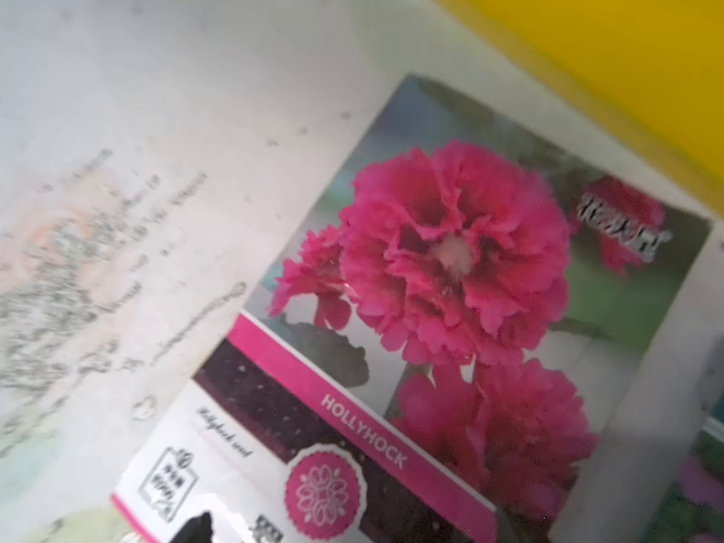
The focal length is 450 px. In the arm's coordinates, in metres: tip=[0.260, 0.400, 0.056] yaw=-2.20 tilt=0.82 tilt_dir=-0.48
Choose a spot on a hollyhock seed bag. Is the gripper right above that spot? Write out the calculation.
Hollyhock seed bag: at (446, 303)
Where the gripper would land: (366, 507)
Gap right in the picture ≈ 0.027 m
Gap up in the picture ≈ 0.057 m
Picture right, in the arm's axes = (cos(yaw), sin(yaw)) = (cos(-2.20), sin(-2.20)) = (-0.589, -0.808)
Picture up, in the arm's axes = (-sin(yaw), cos(yaw)) = (0.808, -0.589)
Move = gap right × picture right + gap up × picture up = 0.027 × (-0.589, -0.808) + 0.057 × (0.808, -0.589) = (0.030, -0.055) m
New position = tip + move = (0.260, 0.400) + (0.030, -0.055) = (0.290, 0.345) m
Distance to move = √(0.030² + (-0.055)²) = 0.063 m
Lined up (within 0.02 m)? 0.063 ≥ 0.02, so no
